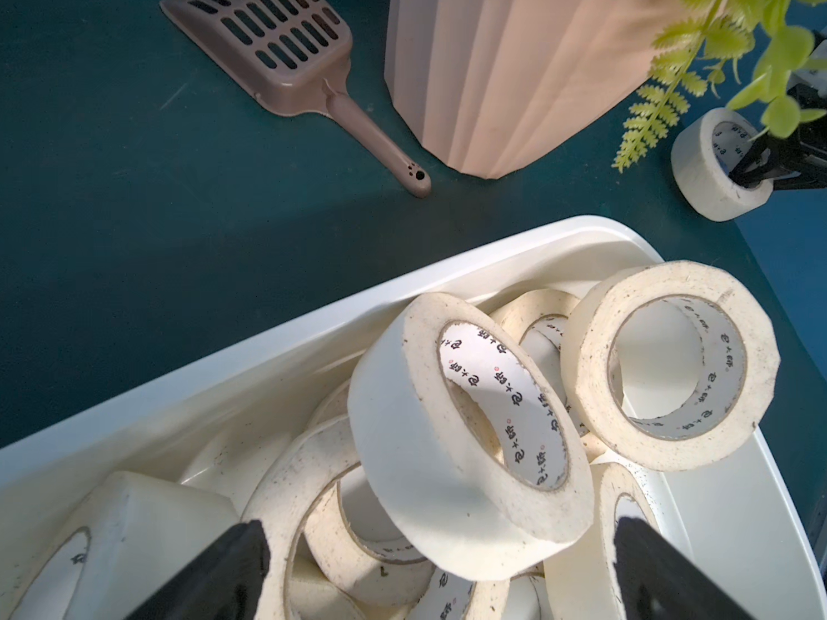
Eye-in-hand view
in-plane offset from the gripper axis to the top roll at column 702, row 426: 0.153 meters right and 0.073 meters down
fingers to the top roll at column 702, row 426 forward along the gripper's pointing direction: 0.103 meters
